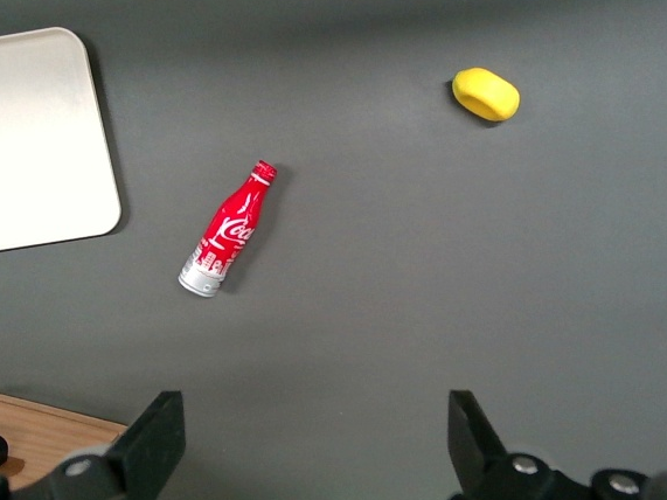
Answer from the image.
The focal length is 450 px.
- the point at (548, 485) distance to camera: 89 millimeters.
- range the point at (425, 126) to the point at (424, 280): 206 millimeters.
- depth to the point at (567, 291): 611 millimeters.
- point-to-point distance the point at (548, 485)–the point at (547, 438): 648 millimeters.
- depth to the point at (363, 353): 628 millimeters.
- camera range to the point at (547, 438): 638 millimeters.
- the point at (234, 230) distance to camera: 570 millimeters.
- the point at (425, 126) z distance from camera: 588 millimeters.
